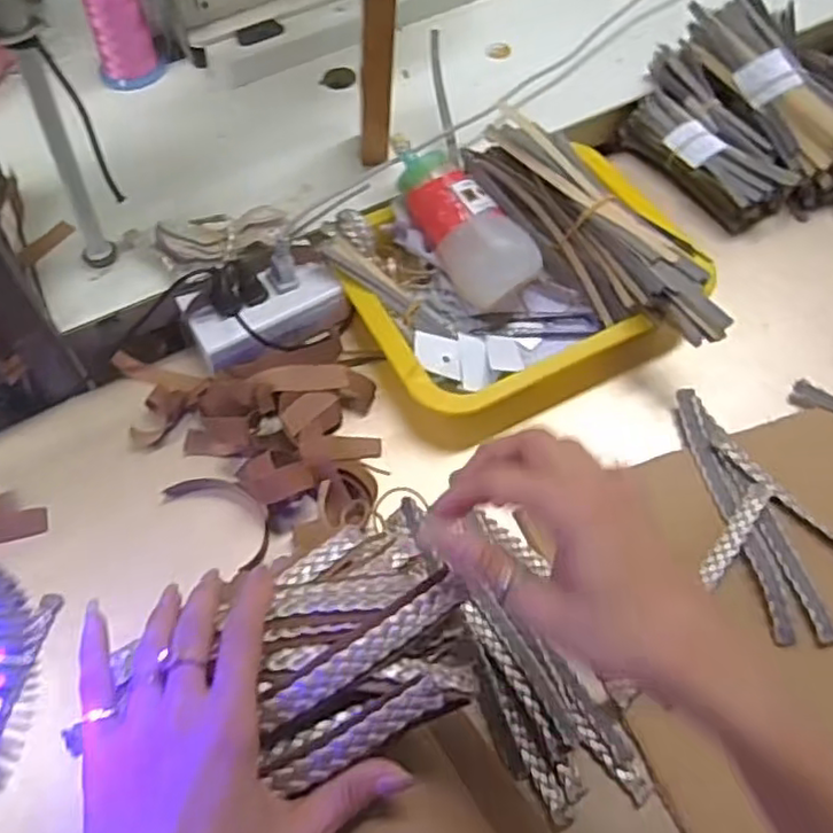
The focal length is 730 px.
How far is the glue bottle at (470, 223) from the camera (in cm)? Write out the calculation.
Edge pixels: (403, 156), (519, 294)
Real span ≈ 14.3 cm
Span in the image = sqrt((519 - 403)^2 + (294 - 156)^2) = 180 px
Depth = focal length * real span / span in the image = 730 * 14.3 / 180 = 58.0 cm
